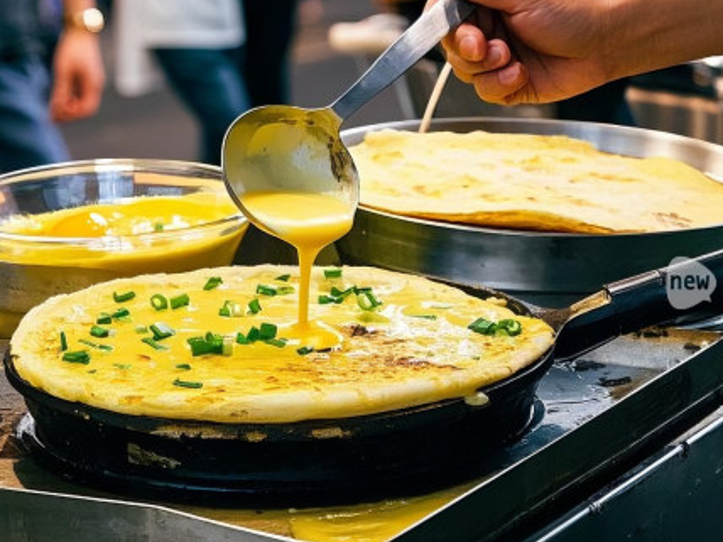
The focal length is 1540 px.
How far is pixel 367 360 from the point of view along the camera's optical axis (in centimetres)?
175

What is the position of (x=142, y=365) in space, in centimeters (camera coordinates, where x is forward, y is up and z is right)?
(174, -11, -25)

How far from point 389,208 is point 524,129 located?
70cm

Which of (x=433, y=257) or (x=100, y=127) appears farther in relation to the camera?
(x=100, y=127)

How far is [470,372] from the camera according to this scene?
165cm

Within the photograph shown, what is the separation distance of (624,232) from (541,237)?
0.16 metres

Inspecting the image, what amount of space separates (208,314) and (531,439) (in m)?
0.48

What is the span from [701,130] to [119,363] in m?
2.43

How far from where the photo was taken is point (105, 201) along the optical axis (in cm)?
259

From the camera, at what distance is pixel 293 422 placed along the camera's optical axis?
61.3 inches

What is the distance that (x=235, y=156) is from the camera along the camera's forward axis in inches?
83.0

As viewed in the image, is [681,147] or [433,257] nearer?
[433,257]

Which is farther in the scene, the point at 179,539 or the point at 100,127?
the point at 100,127

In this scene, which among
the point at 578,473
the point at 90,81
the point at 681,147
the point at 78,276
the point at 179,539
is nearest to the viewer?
the point at 179,539

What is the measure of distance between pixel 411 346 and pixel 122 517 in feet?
1.51

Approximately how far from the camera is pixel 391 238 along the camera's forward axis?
2.35 meters

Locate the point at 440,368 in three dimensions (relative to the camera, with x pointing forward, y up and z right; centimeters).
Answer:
(169, -11, 9)

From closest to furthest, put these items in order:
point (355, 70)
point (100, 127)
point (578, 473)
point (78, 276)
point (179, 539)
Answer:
point (179, 539), point (578, 473), point (78, 276), point (100, 127), point (355, 70)

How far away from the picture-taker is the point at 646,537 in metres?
1.83

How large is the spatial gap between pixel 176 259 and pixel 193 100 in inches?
138

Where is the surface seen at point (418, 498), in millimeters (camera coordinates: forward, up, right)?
(1599, -237, 59)

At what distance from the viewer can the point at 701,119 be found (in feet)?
12.6

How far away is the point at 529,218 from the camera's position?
2.34 meters
